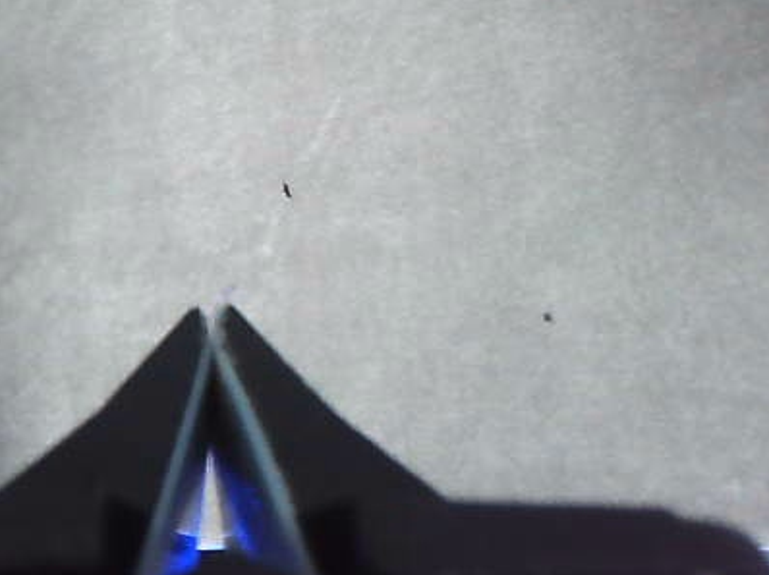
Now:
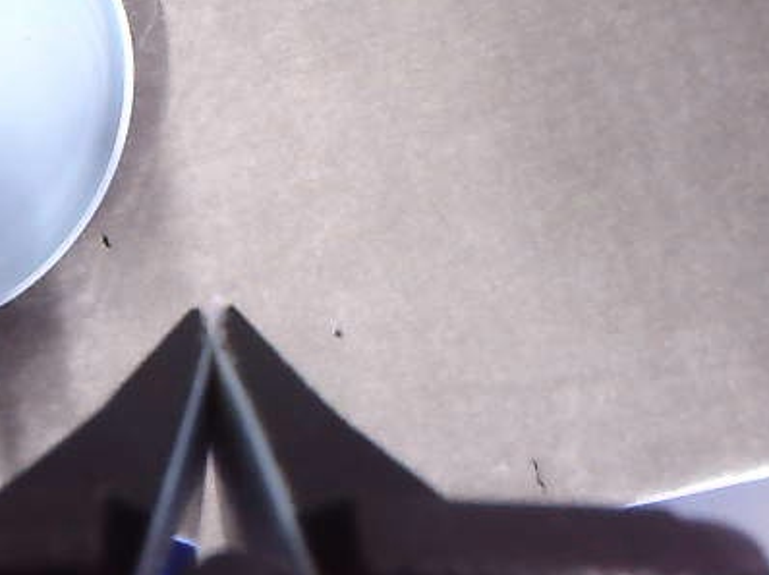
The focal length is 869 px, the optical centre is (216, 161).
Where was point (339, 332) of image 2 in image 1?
[548, 316]
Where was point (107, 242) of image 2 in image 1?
[288, 191]
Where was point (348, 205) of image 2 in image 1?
[569, 172]
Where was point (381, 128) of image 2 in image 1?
[617, 83]
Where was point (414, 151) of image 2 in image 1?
[657, 114]
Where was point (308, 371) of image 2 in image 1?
[508, 353]
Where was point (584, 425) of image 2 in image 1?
out of view
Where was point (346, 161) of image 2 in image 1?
[570, 120]
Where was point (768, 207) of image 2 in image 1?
out of view
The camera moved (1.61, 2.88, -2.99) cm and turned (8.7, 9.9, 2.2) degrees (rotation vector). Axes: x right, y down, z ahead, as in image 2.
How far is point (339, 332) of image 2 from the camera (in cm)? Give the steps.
In image 1: (548, 316)
Lens distortion: small
Corrected for the turn = (548, 316) rotated by (-8.7, -9.9, -2.2) degrees = (402, 436)
Shift in y = 436 - 332 = 104 px
Pixels from centre = 436 - 161 = 275 px
Depth = (focal length * move down - pixels from centre * move ahead) / shift = (869 * 2.88 - 275 * (-2.99)) / 104 = (2502.72 - (-822.25)) / 104 = 3324.97 / 104 = 32.0 cm
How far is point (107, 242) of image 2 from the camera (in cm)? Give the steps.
In image 1: (288, 191)
Lens distortion: small
Corrected for the turn = (288, 191) rotated by (-8.7, -9.9, -2.2) degrees = (141, 325)
Shift in y = 325 - 242 = 83 px
Pixels from centre = 325 - 161 = 164 px
Depth = (focal length * move down - pixels from centre * move ahead) / shift = (869 * 2.88 - 164 * (-2.99)) / 83 = (2502.72 - (-490.36)) / 83 = 2993.08 / 83 = 36.1 cm
